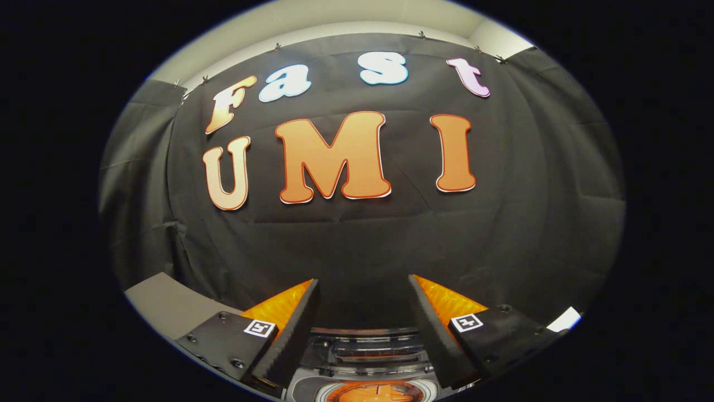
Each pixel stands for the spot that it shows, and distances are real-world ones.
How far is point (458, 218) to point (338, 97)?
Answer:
65.8 centimeters
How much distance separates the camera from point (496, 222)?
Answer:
57.8 centimeters
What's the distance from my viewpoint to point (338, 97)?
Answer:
53.4 centimeters
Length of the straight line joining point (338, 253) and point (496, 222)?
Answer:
63.9 centimeters
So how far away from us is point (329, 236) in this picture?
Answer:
59.1 centimeters
